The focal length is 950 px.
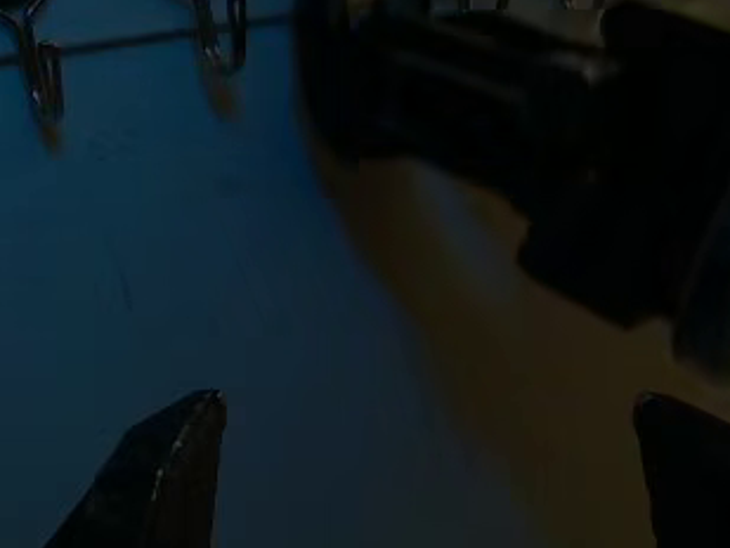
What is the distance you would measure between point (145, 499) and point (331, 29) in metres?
0.16

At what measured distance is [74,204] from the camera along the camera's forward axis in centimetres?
20.1

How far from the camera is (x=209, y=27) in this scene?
0.23 metres

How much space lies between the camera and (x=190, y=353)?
0.699 feet

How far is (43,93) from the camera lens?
19.9 cm

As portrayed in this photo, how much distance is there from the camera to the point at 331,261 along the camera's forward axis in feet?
0.78

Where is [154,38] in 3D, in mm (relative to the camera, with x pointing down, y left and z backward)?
(-53, 48, -217)

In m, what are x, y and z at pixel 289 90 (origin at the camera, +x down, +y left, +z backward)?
(-0.045, 0.019, -0.236)

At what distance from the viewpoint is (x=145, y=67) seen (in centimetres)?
21.4

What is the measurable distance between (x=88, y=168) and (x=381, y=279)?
0.260 ft

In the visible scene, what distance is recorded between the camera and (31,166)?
19.7 centimetres

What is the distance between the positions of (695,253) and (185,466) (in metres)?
0.09

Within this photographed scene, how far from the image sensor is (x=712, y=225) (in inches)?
5.77

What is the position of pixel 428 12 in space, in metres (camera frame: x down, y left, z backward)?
(-0.072, -0.017, -0.263)

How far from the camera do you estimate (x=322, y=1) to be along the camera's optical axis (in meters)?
0.23
